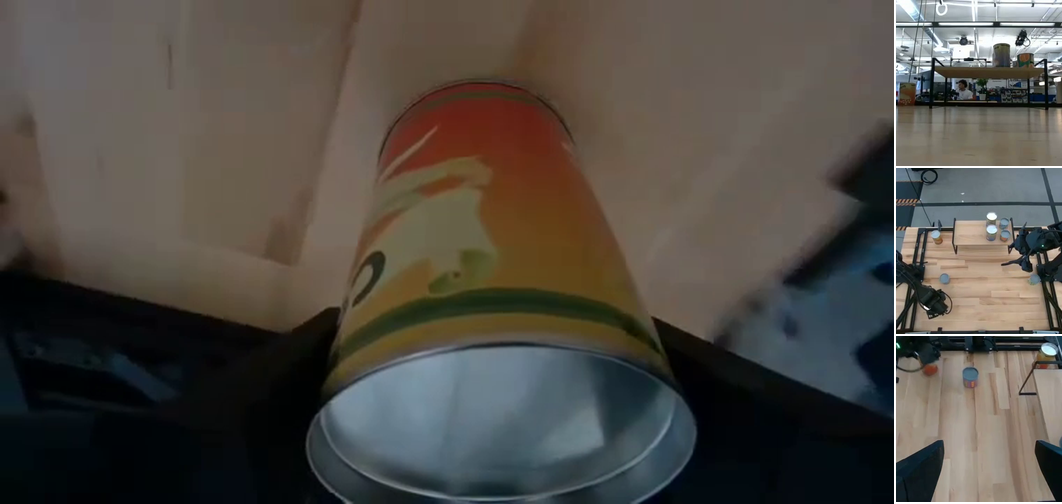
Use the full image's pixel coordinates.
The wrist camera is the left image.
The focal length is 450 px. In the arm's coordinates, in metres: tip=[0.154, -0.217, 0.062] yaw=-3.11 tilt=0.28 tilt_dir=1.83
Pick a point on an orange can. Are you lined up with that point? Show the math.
Orange can: pixel (489, 267)
Where the gripper would land: (492, 334)
Offset right in the picture ≈ -0.004 m
Offset up in the picture ≈ 0.034 m
Picture right, in the arm's axes = (cos(yaw), sin(yaw)) = (cos(-3.11), sin(-3.11)) = (-1.000, -0.032)
Picture up, in the arm's axes = (-sin(yaw), cos(yaw)) = (0.032, -1.000)
Move = offset right * picture right + offset up * picture up = -0.004 * (-1.000, -0.032) + 0.034 * (0.032, -1.000) = (0.005, -0.034) m
Target = tip + move = (0.154, -0.217) + (0.005, -0.034) = (0.159, -0.251) m
Distance to move = sqrt(0.005^2 + (-0.034)^2) = 0.034 m
Lined up (within 0.02 m)? 0.034 >= 0.02, so no
